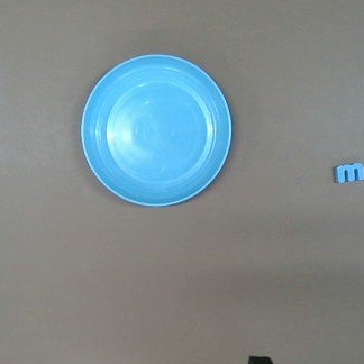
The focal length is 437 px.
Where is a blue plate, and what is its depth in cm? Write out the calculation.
Position in the image: (156, 129)
Opposite edges: (156, 54), (156, 206)
Size in the image = 206 - 54 = 152 px
Real size ~ 19.9 cm
Depth = focal length * real size / size in the image = 437 * 19.9 / 152 = 57.2 cm
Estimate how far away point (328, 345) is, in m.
0.625
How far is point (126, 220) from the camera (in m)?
0.614
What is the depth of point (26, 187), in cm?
61.2
